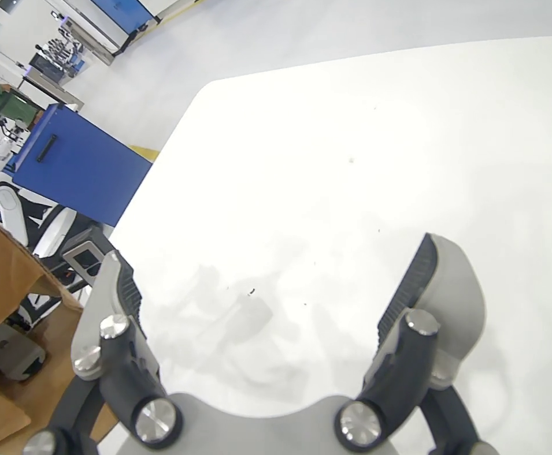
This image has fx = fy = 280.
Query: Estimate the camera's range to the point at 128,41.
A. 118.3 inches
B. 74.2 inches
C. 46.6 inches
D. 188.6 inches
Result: D.
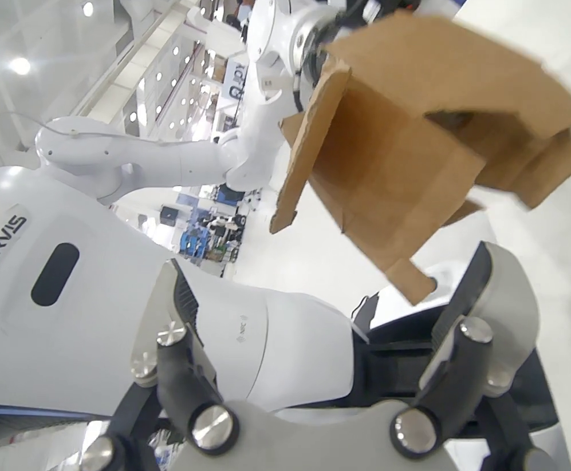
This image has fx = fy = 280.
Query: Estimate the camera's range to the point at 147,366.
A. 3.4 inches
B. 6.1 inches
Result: A.
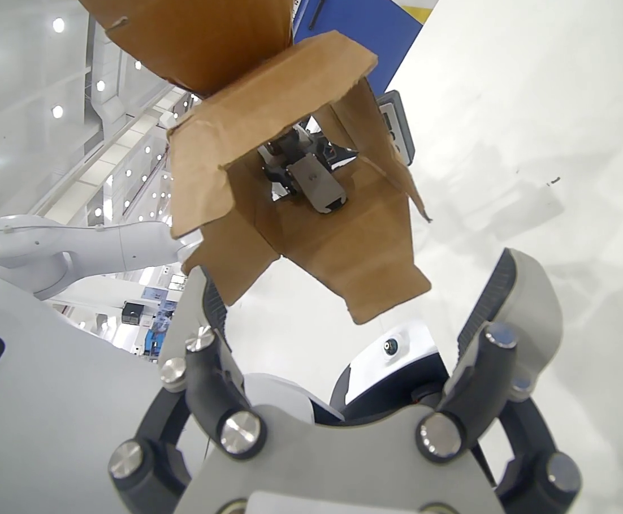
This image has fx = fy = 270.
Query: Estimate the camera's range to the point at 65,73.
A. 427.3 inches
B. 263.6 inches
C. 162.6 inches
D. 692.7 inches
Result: C.
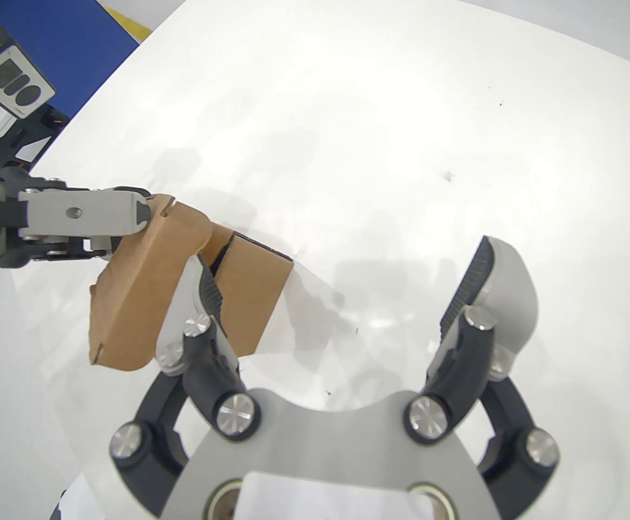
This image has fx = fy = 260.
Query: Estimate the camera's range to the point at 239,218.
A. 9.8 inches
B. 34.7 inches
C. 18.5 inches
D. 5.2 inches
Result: A.
